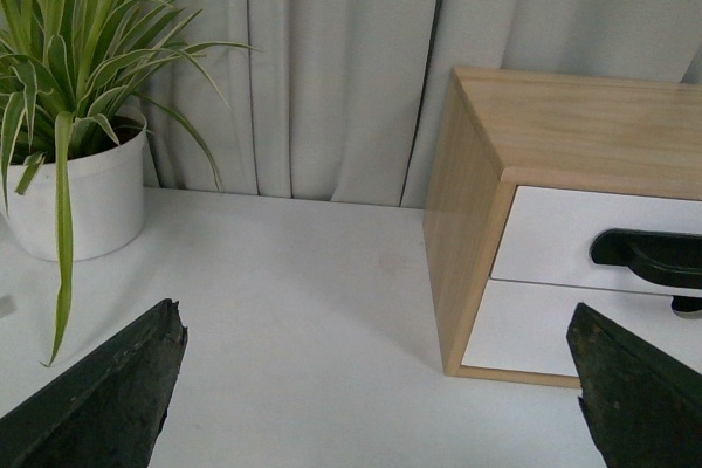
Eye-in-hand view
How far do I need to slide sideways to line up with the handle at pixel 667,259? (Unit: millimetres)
About 213 millimetres right, I think.

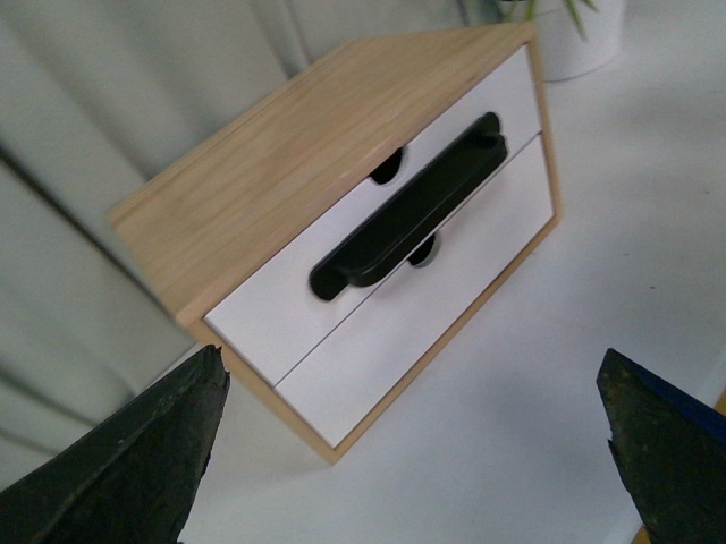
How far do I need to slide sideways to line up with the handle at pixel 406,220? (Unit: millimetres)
About 21 millimetres right, I think.

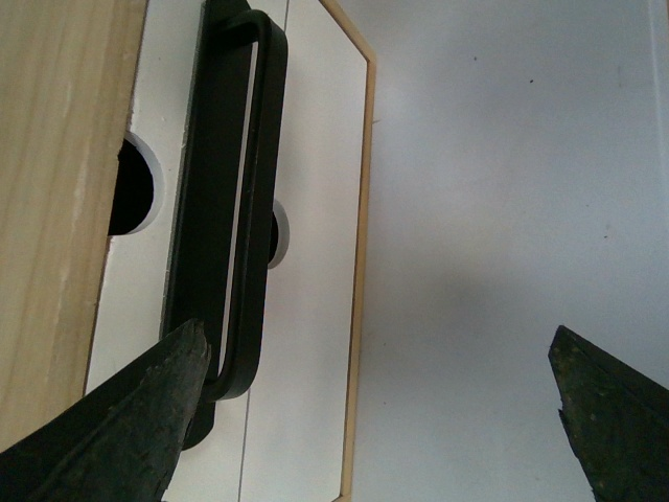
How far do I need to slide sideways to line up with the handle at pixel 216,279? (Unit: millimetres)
About 54 millimetres left, I think.

